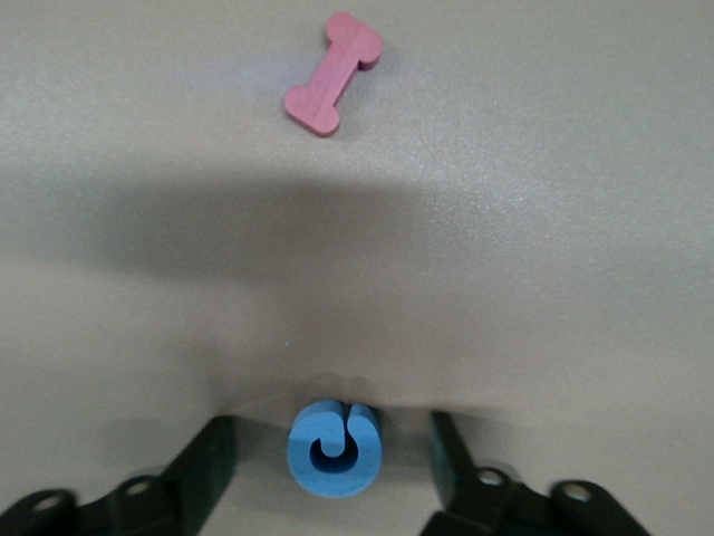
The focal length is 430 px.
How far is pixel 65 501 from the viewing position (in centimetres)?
10.1

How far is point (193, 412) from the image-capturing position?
145 mm

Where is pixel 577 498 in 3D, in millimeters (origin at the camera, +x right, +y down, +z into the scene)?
(50, 53, 99)

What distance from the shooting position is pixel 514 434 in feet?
0.484

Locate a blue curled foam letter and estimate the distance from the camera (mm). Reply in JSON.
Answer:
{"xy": [335, 450], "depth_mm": 140}

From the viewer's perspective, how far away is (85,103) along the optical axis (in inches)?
5.08

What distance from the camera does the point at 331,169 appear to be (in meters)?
0.133

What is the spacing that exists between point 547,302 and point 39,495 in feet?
0.487

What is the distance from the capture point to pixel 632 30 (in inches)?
5.05

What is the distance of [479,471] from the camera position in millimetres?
114

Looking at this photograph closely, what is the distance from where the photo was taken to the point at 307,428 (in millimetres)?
138

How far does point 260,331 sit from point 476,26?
0.378 feet

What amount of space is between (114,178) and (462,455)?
0.133 metres

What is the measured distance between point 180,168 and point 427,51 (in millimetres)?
83

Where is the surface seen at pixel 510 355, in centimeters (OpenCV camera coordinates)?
(5.0, 2.9, 14.3)
